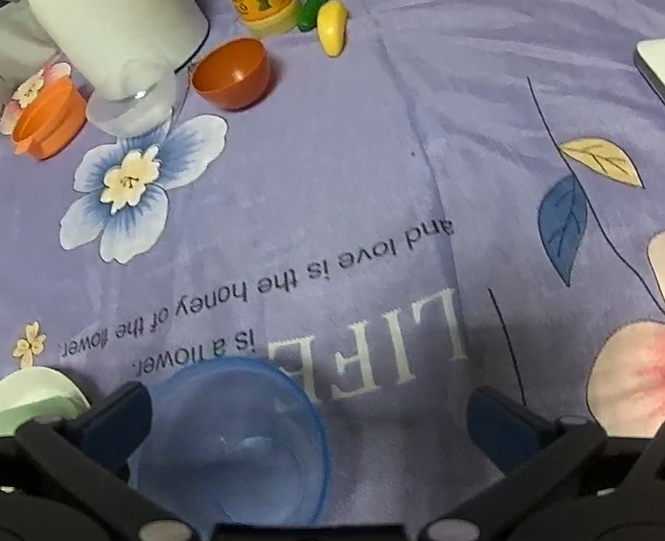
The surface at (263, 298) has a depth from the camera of 28.1 centimetres.
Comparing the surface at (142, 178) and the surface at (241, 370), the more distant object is the surface at (142, 178).
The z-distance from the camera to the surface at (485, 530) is 5.6 centimetres.
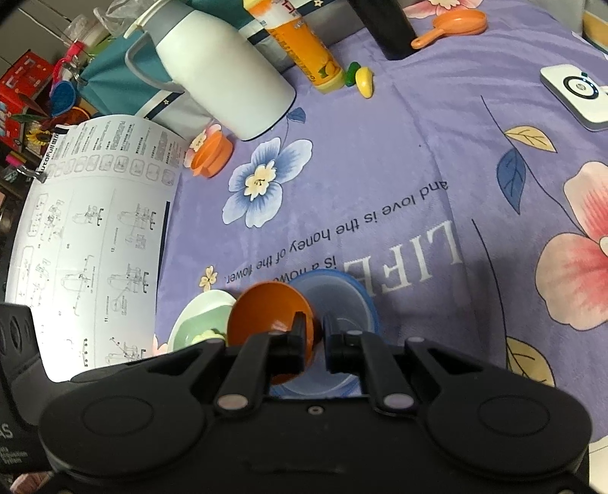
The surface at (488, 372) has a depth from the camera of 6.0 centimetres.
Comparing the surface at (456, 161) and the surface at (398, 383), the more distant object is the surface at (456, 161).
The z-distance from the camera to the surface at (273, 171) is 39.3 centimetres.
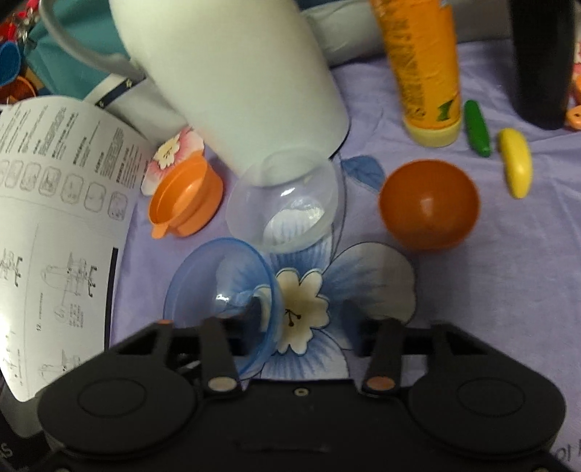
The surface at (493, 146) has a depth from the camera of 17.3 centimetres.
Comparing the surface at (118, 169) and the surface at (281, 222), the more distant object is the surface at (118, 169).
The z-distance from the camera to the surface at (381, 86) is 26.0 centimetres.
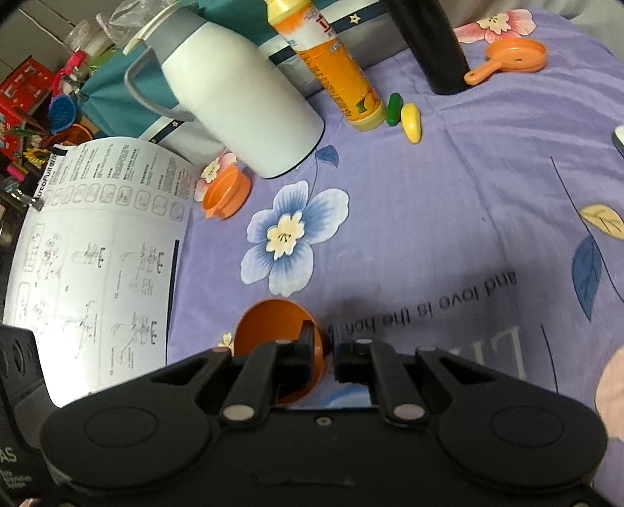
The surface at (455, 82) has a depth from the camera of 29.0 centimetres.
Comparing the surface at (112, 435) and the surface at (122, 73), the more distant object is the surface at (122, 73).
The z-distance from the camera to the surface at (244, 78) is 31.6 centimetres.
